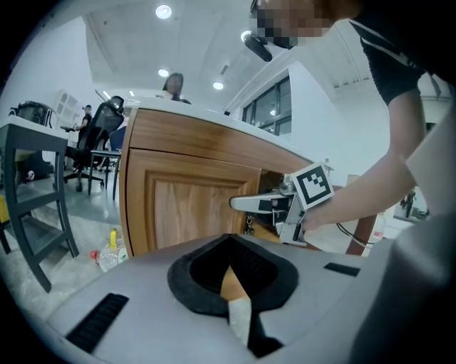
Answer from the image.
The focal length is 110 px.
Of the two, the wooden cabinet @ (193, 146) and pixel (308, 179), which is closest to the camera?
Should be pixel (308, 179).

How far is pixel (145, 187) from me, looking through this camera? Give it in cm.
Roughly 16.2 cm.

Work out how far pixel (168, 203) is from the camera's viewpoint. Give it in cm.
Its depth is about 18.6 cm.

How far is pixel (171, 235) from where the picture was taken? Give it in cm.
The depth is 19.1 cm.

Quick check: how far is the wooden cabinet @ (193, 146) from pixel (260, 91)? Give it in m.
I get 5.854 m.

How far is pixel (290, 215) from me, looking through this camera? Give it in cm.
Roughly 16.8 cm from the viewpoint.

